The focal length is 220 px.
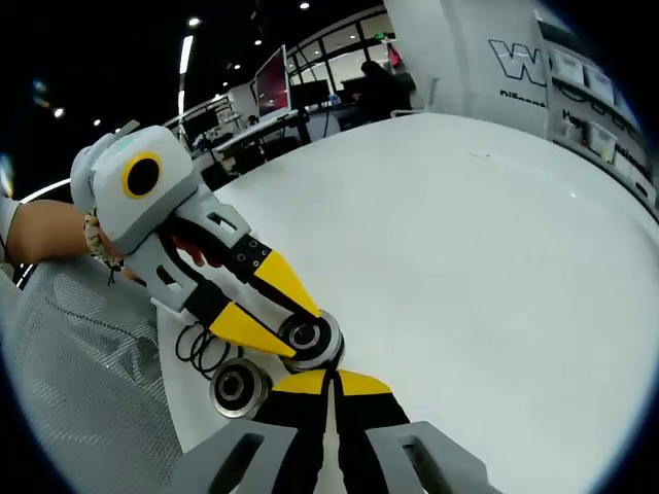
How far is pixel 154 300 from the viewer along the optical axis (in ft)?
0.318

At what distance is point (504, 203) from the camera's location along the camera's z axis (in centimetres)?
19.7

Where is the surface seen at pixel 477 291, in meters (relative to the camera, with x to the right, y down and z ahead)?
(0.107, 0.022, 0.134)

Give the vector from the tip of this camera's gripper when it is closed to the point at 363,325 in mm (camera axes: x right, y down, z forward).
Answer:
(17, -19, 15)

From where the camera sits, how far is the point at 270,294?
128 mm

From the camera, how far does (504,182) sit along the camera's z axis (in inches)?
8.98

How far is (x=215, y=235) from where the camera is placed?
0.125m

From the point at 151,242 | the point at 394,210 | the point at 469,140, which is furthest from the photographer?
the point at 469,140

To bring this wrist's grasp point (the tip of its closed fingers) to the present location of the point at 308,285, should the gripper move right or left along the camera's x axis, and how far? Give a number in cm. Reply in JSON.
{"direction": "left", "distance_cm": 2.4}

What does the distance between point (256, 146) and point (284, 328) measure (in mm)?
3319

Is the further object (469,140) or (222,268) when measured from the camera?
(469,140)

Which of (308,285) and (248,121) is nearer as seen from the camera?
(308,285)

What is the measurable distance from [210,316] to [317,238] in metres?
0.142

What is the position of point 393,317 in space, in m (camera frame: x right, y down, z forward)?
(0.042, 0.037, 0.139)

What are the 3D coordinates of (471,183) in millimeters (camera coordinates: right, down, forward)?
(189, -108, 239)

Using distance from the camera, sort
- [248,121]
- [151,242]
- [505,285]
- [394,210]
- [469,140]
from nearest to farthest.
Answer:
[151,242], [505,285], [394,210], [469,140], [248,121]

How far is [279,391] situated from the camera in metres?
0.076

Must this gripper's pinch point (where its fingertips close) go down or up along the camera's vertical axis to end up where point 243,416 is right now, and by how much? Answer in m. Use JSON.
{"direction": "down", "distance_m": 0.024}

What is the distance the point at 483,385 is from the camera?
0.089 m

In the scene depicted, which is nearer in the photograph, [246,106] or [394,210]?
[394,210]

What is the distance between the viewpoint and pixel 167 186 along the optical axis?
0.099 meters

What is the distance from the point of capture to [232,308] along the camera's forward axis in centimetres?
10.6

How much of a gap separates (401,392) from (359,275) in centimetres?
9.6

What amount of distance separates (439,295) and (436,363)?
51mm

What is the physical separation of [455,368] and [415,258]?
0.096 metres

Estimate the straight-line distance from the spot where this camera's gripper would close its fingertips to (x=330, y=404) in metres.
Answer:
0.028
